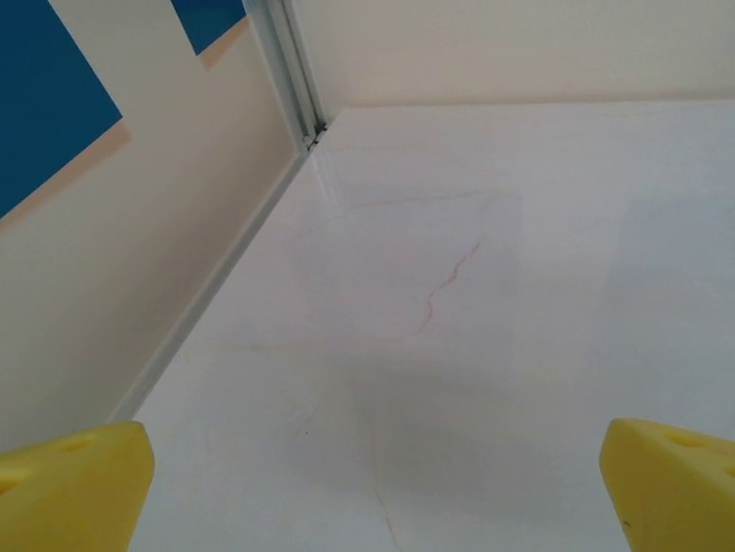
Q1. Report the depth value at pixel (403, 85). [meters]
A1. around 0.523m

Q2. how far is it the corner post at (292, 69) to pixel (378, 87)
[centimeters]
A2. around 10.4cm

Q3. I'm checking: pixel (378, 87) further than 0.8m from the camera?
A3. no

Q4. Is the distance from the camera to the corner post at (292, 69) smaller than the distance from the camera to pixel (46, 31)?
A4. no

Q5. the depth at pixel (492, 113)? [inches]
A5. around 19.2in

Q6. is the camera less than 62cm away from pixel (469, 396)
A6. yes

